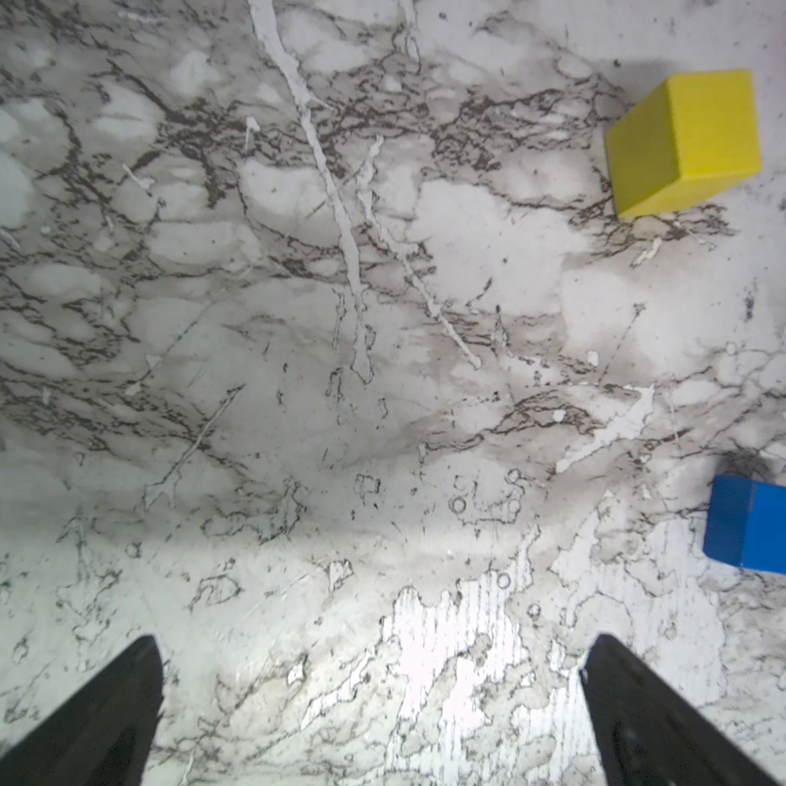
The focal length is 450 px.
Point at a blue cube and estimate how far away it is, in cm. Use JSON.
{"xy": [761, 518], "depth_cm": 15.8}
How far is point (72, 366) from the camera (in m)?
0.135
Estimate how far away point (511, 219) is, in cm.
15.8
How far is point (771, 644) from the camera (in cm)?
17.8
